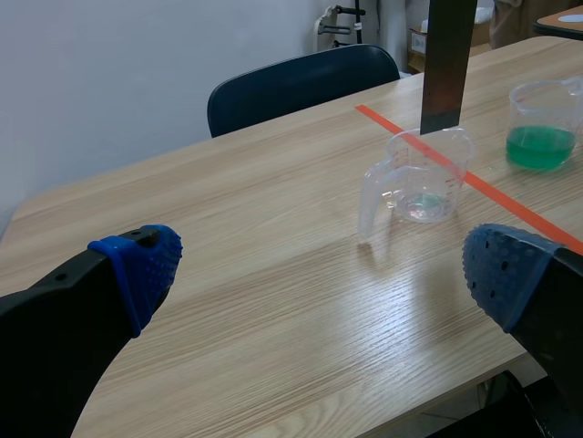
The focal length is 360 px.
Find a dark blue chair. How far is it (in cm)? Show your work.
Position in the image: (301, 83)
Opposite edges: (206, 112), (389, 55)
Size in pixels = √((389 − 206)² + (112 − 55)²) = 192 px
Real size ≈ 42.2 cm
Depth = focal length × real size ÷ size in pixels = 360 × 42.2 ÷ 192 = 79.1 cm
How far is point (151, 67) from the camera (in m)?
0.938
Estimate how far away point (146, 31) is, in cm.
91.0
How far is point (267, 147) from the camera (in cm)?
64.3
